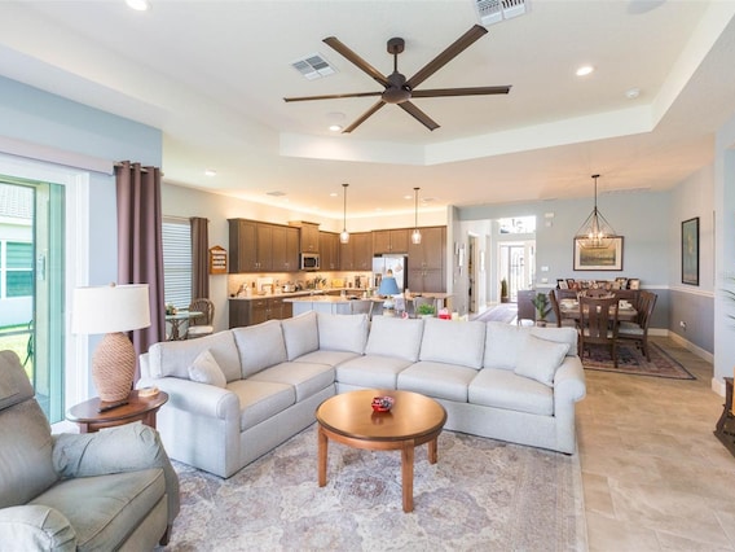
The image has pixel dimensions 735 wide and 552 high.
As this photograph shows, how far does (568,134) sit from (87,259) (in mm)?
5104

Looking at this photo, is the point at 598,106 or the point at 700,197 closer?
the point at 598,106

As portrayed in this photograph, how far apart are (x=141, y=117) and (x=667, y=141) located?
18.5 feet

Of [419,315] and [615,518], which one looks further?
[419,315]

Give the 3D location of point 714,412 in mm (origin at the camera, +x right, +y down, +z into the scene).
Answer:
(3316, 1306, 3755)

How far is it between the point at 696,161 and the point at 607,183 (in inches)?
52.5

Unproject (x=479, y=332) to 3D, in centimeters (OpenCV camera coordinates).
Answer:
(111, 56, 381)

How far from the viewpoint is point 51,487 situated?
161 cm

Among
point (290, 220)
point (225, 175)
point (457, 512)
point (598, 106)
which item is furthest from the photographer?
point (290, 220)

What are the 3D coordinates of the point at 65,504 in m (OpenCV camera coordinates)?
(-1.21, 0.92, 1.45)

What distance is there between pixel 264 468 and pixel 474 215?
25.5 feet

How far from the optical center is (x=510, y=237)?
45.7 feet

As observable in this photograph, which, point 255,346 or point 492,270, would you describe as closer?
point 255,346

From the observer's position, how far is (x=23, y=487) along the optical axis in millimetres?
1503

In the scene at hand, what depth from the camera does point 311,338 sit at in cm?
428

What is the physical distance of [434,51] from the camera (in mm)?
3016

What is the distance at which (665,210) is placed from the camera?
25.0 ft

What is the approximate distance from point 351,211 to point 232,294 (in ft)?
12.1

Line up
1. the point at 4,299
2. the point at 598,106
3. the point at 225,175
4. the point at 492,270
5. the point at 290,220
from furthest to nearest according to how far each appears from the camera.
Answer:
the point at 492,270
the point at 290,220
the point at 225,175
the point at 598,106
the point at 4,299

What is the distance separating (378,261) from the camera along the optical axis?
9436 millimetres

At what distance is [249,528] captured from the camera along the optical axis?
204 centimetres

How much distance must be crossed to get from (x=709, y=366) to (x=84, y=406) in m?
7.14

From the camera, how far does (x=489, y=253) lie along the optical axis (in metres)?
13.9
